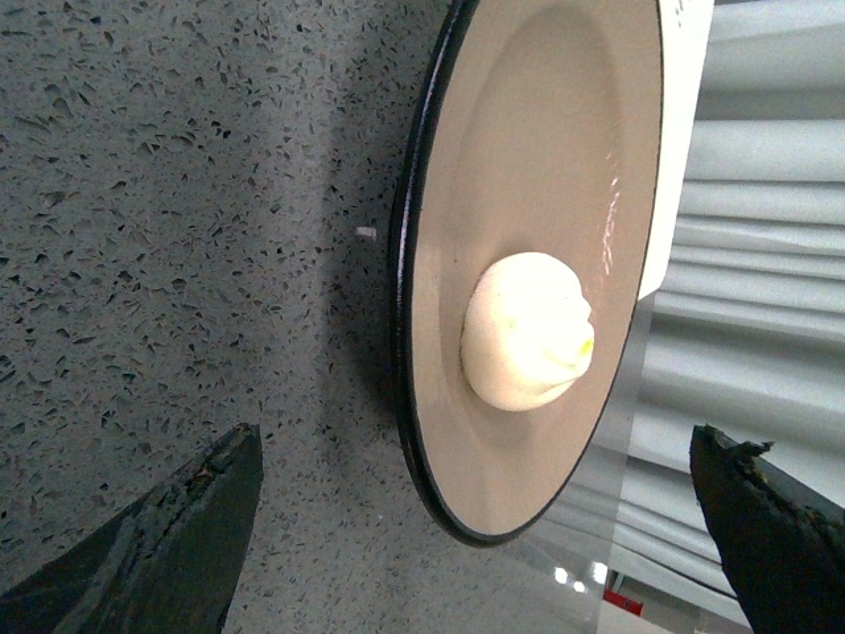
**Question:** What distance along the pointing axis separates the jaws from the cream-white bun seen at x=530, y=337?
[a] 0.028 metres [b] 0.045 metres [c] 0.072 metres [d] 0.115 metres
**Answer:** [c]

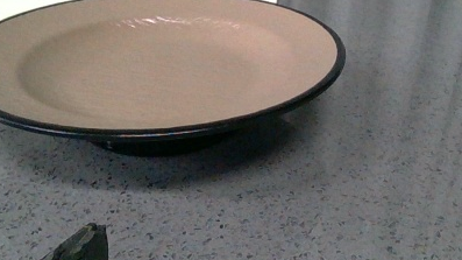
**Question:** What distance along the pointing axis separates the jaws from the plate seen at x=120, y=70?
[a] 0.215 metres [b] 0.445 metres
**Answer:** [a]

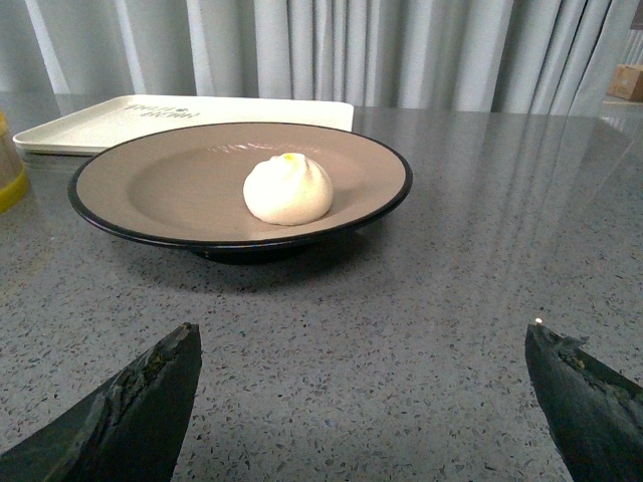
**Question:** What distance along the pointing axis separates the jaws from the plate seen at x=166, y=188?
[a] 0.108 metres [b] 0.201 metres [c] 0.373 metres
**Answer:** [b]

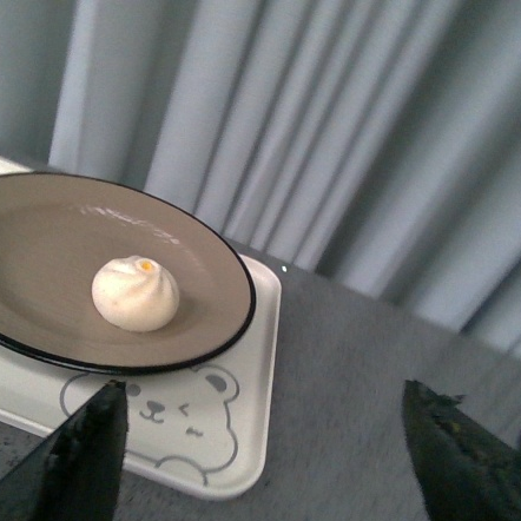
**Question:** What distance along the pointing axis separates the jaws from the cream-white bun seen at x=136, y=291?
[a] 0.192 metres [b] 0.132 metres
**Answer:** [a]

